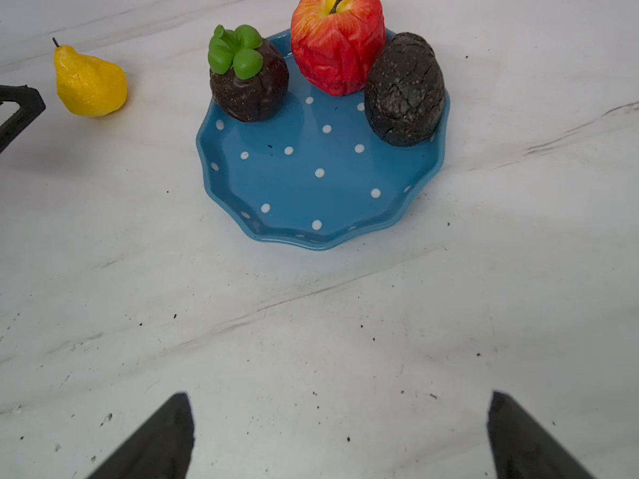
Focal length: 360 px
Prompt: right shift needed to reach the green-topped dark fruit at (245, 59)? True or false?
Response: false

Prompt: Give me the in-plane correction for aiming the gripper at the dark avocado at (406, 79). Report lengths in cm. Round it. Digits only. Positive means right and up.
Response: (4, 6)

Prompt: Teleop check — nudging the hand 28 cm forward, would it still be short of the blue polka-dot fruit bowl at (306, 178)? True or false?
Response: false

Prompt: fingertips to the dark avocado at (406, 79), forward component along the gripper's axis only? Report lengths in cm. Round it. Digits only.
Response: 18

Prompt: The red apple at (338, 32) within 40 cm of the fingers' ends? True or false?
Response: true

Prompt: How far ahead of your fingertips is the green-topped dark fruit at (245, 59), counting only the way the gripper faces? Report lengths in cm. Round it. Digits only.
Response: 21

Prompt: Which way is the blue polka-dot fruit bowl at (306, 178), left or right of the gripper jaws?
Response: left

